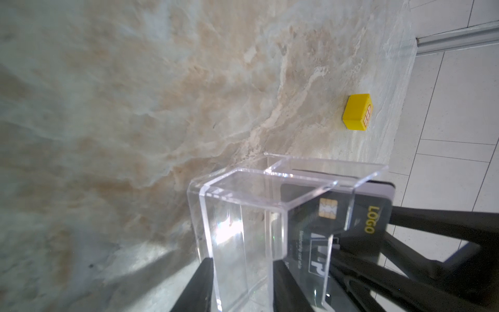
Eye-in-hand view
The small yellow block lies to the gripper's right.
In the wrist camera image, the vertical offset of the small yellow block from the gripper's pointing line is 47 mm up.
